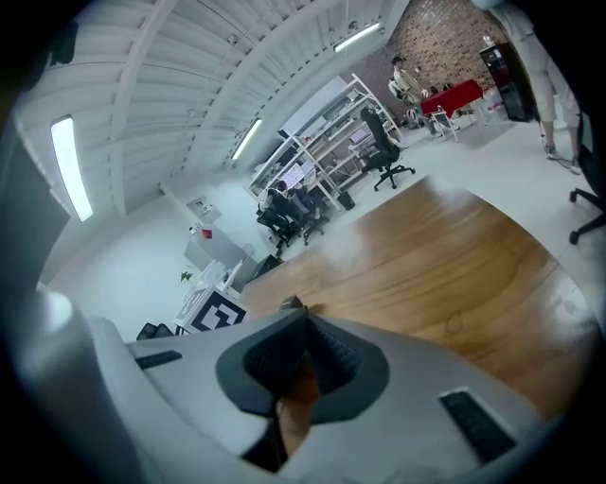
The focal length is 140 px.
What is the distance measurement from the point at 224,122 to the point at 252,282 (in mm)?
2981

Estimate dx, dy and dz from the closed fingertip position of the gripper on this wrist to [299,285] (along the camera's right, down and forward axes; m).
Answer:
(-0.007, 0.071, 0.265)

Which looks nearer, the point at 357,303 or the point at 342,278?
the point at 357,303

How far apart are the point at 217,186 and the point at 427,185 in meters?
3.515

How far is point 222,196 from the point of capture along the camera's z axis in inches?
109.19

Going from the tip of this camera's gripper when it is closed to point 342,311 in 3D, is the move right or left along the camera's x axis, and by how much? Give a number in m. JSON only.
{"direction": "right", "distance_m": 0.069}

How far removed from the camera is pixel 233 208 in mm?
2846

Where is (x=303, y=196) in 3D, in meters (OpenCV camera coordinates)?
(-0.022, -0.694, 2.226)

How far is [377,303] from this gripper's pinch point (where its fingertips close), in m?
0.141

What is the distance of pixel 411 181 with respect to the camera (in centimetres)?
143.3

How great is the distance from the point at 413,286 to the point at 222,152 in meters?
3.927

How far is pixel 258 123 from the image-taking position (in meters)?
2.197

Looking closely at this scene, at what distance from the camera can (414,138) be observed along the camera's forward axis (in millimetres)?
2224

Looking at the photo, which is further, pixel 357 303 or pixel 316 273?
pixel 316 273

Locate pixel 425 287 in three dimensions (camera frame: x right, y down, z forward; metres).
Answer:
(0.155, 0.063, 0.145)

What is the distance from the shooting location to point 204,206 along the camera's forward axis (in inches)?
89.28

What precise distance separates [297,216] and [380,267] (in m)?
2.004

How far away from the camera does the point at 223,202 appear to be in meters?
2.703

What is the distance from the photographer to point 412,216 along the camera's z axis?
0.807 ft

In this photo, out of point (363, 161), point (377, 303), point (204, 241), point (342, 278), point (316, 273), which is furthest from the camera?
point (363, 161)

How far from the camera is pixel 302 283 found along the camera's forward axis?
36.9 centimetres

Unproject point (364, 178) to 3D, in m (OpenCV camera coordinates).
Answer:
(1.216, -1.257, 2.666)

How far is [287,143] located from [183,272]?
3.142 m

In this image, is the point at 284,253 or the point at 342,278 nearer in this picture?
the point at 342,278

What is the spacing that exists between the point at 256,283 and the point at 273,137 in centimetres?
427.3

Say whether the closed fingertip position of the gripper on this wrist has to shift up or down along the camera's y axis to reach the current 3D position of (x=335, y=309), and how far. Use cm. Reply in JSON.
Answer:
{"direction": "down", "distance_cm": 7.1}

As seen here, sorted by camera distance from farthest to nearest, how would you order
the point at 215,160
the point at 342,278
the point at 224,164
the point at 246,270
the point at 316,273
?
the point at 224,164, the point at 215,160, the point at 246,270, the point at 316,273, the point at 342,278
